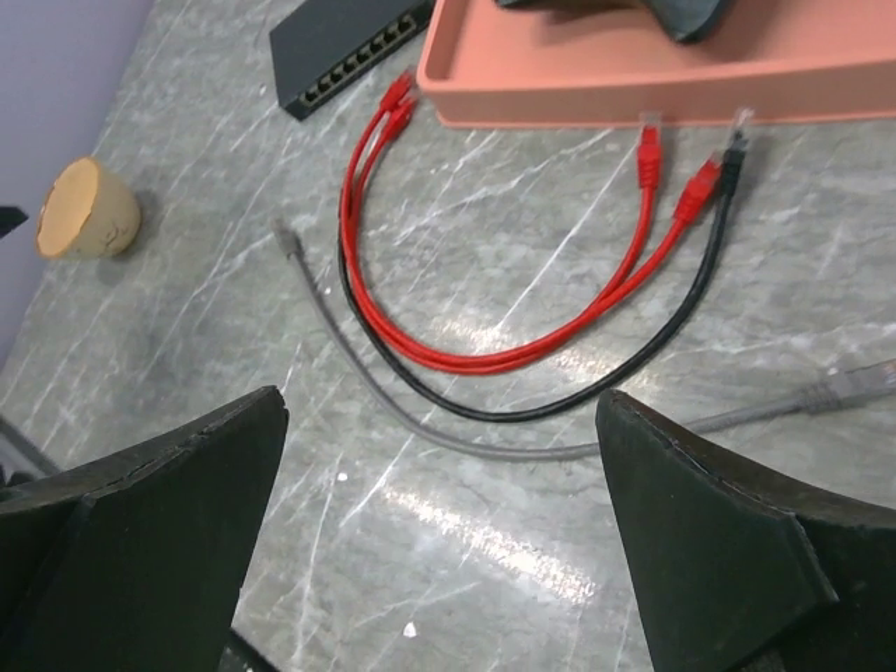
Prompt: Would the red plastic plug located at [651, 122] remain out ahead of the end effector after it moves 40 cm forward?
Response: No

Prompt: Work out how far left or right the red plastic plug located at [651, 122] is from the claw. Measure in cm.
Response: Maybe 11.4 cm right.

